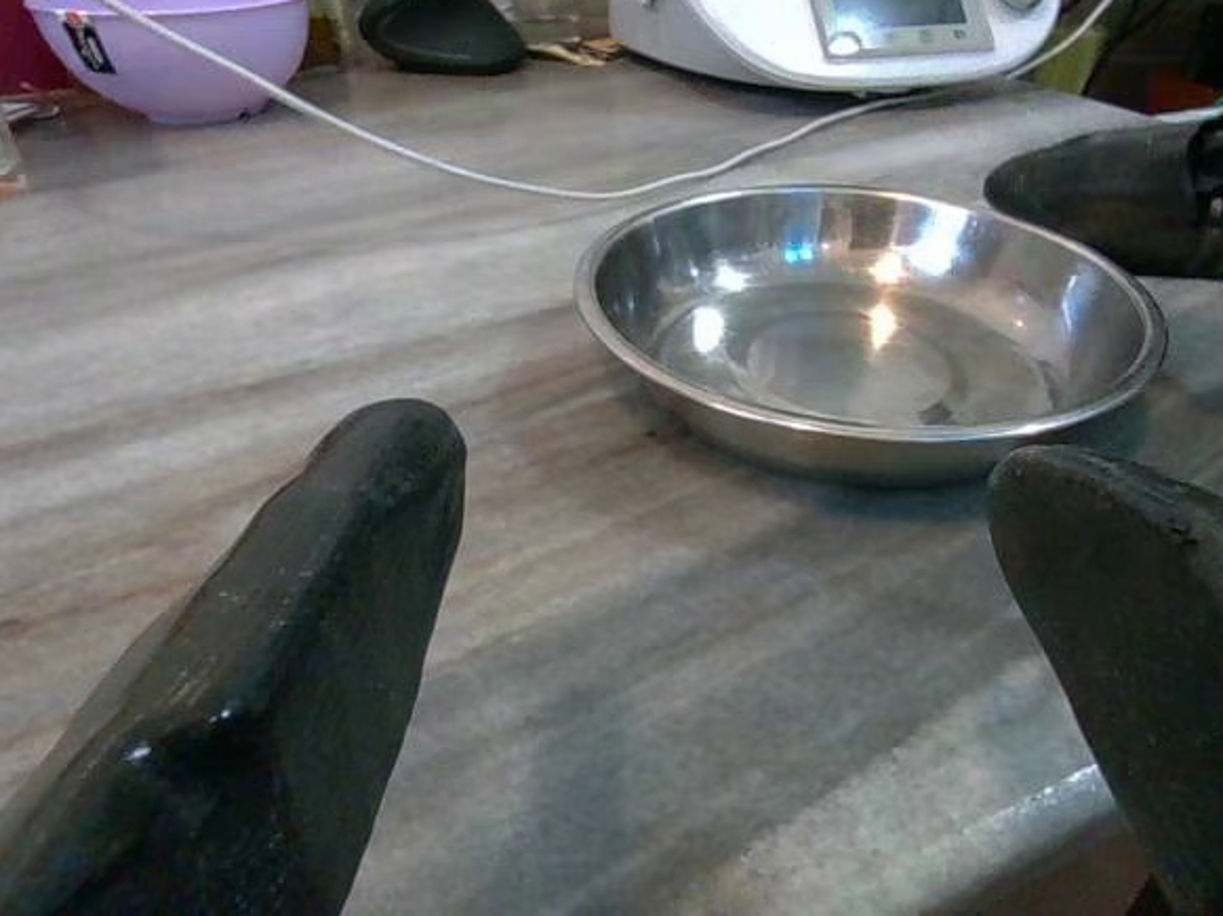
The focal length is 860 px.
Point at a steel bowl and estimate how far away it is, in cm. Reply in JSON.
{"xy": [845, 335], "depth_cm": 26.6}
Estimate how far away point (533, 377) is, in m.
0.246
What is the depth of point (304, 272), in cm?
30.8
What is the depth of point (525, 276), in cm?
30.5
